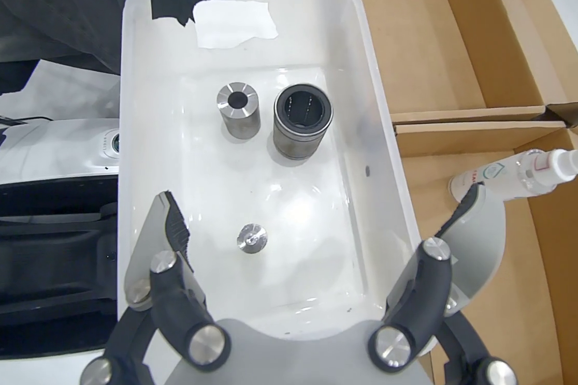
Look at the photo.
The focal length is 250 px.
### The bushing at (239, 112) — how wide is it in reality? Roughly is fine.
0.03 meters

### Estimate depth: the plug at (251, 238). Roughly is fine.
0.20 meters

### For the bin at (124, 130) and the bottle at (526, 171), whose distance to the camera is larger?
the bottle

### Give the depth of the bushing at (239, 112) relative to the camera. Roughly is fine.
0.23 meters

